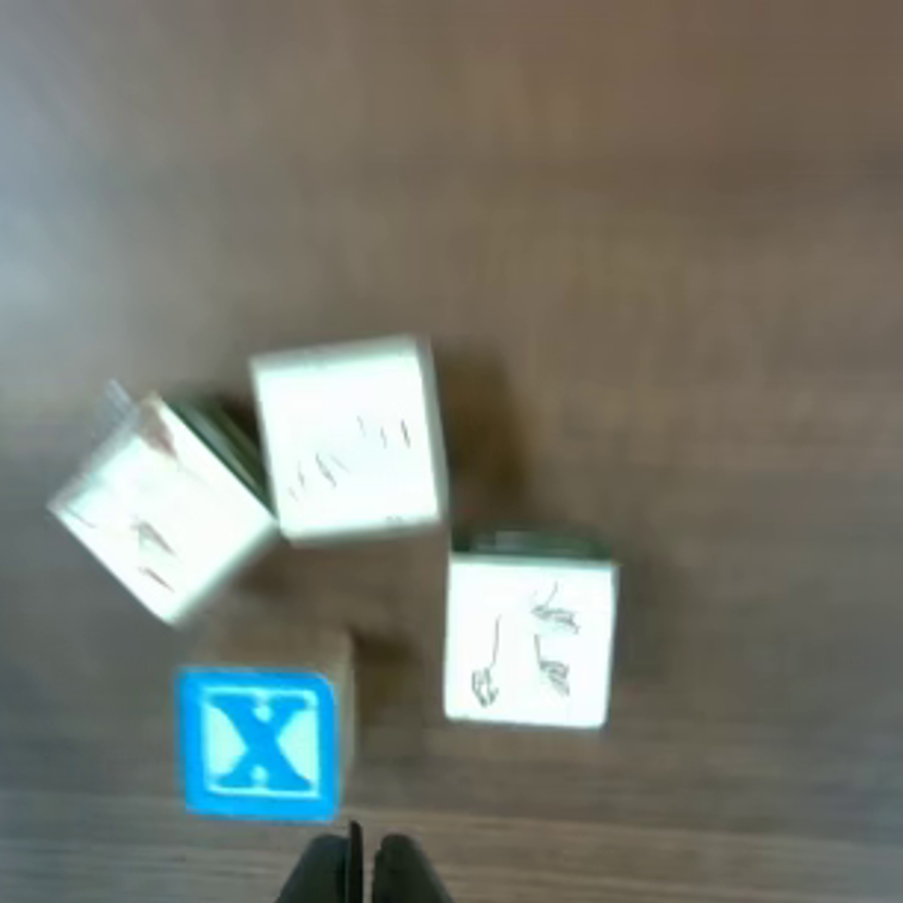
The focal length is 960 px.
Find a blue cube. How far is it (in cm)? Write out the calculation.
Pixel: (261, 721)
Edge pixels: (181, 743), (340, 743)
Size in the image = 340 - 181 = 159 px
Actual size ≈ 3.0 cm
Depth = focal length · actual size / size in the image = 960 · 3.0 / 159 = 18.1 cm
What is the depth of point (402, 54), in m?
0.182
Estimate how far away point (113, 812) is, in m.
0.223
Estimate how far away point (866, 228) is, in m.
0.179
